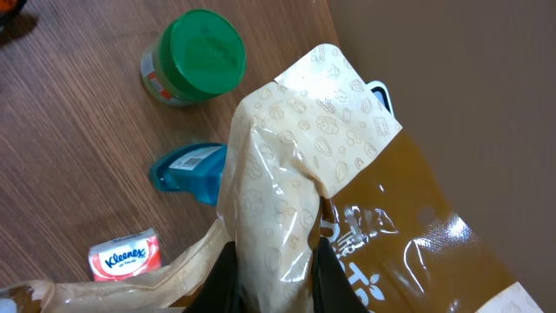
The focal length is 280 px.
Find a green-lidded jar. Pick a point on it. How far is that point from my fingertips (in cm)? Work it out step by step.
Where the fingertips would meet: pixel (275, 257), depth ≈ 9.5 cm
Green-lidded jar: pixel (194, 62), depth ≈ 21.2 cm
Forward = object depth - fingertip depth = 21.2 - 9.5 = 11.7 cm
Right of the fingertips ≈ -6.3 cm
Down from the fingertips ≈ -10.6 cm
Distance = √(forward² + right² + down²) = √(11.7² + (-6.3)² + (-10.6)²) = 17.0 cm
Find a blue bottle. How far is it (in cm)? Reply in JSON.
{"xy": [188, 170], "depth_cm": 20.5}
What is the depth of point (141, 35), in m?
0.266
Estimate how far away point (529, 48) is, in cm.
33.2
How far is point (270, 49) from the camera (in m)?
0.370
